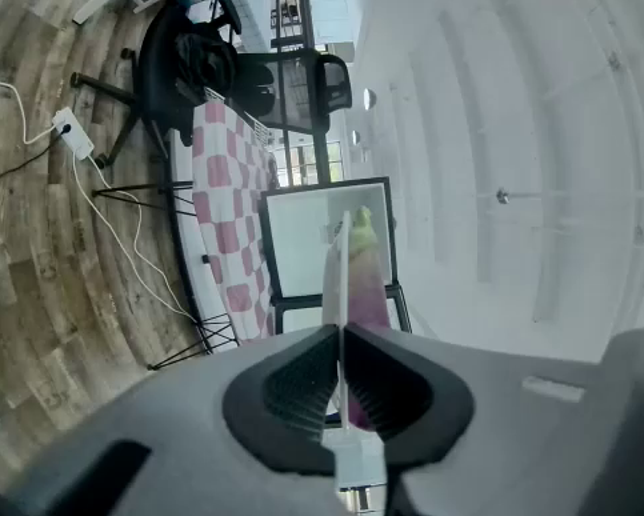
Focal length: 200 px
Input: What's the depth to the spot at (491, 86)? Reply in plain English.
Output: Roughly 1.787 m from the viewpoint.
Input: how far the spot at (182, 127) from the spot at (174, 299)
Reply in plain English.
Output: I'd say 1.030 m.
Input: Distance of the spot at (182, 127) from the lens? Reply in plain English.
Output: Estimated at 0.625 m.
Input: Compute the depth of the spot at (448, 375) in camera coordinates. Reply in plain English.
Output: I'd say 0.062 m.
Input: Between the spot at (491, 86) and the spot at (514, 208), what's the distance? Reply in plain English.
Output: Around 1.964 m.
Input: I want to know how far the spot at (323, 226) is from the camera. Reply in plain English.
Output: The camera is 0.861 m from the spot at (323, 226).
